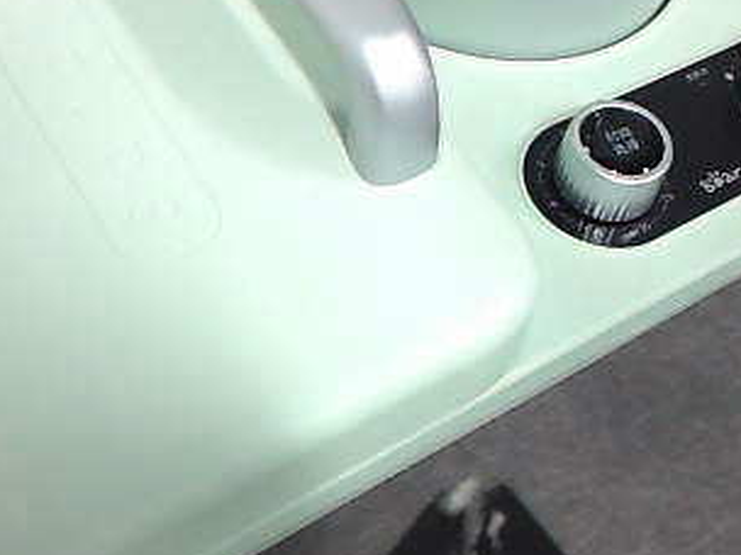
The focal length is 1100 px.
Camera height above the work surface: 32.3 cm.
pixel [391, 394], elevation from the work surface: 8.6 cm.
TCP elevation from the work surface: 20.6 cm.
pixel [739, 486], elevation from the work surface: 0.0 cm.
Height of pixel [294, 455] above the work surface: 8.4 cm.
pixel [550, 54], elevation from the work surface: 5.7 cm.
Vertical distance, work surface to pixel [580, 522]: 0.0 cm.
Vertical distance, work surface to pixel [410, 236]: 9.2 cm.
